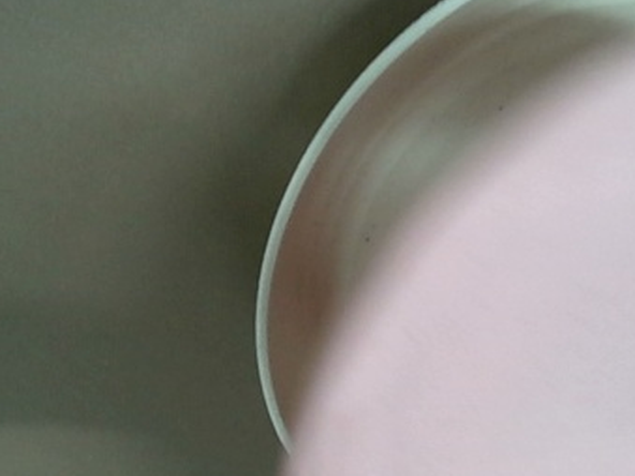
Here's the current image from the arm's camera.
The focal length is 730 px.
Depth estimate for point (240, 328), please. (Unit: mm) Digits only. 216
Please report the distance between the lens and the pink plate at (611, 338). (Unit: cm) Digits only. 19.5
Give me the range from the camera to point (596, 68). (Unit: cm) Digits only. 17.0
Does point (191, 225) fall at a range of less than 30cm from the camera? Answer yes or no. Yes
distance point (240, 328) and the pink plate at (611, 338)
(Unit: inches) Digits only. 4.2
